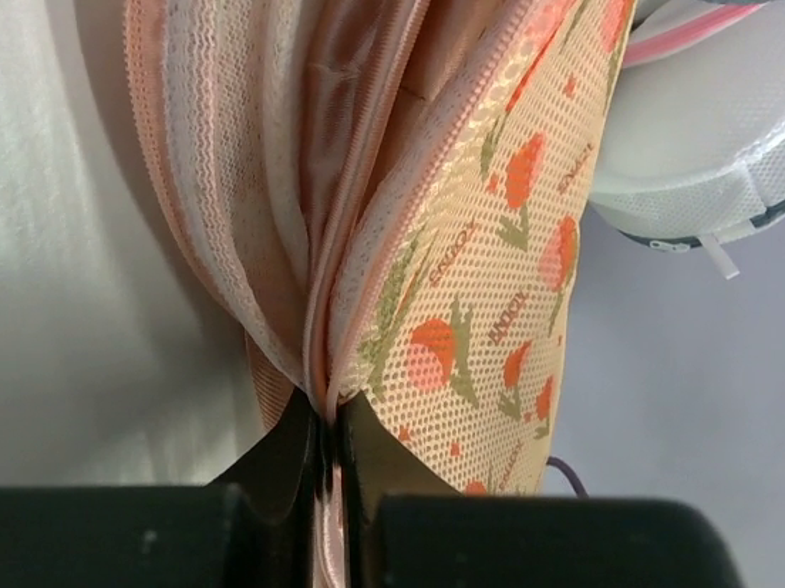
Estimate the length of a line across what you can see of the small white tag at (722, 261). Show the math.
True span ≈ 3.7 cm
Edges: (705, 235), (733, 276)
Span in the image = sqrt((733 - 705)^2 + (276 - 235)^2) = 50 px
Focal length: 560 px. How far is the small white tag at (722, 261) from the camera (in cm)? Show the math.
Depth = focal length * true span / span in the image = 560 * 3.7 / 50 = 41.4 cm
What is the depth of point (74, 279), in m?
0.089
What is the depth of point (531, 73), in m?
0.139
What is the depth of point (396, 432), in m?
0.160
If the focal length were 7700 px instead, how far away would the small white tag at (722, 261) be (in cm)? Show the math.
Depth = focal length * true span / span in the image = 7700 * 3.7 / 50 = 569.8 cm
